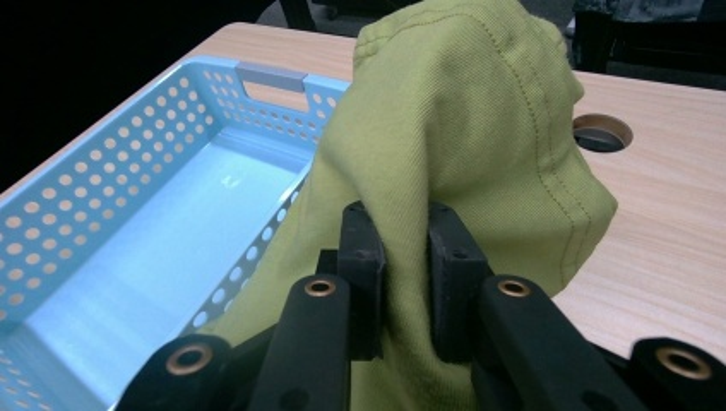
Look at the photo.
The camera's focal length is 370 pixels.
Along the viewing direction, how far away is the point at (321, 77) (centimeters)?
29.9 centimeters
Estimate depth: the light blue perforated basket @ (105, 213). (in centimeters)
33.3 centimeters
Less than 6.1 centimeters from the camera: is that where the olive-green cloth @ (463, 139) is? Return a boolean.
false
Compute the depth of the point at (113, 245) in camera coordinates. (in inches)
13.2 inches
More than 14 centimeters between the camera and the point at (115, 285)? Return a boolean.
true
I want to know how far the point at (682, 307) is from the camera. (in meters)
0.224 meters
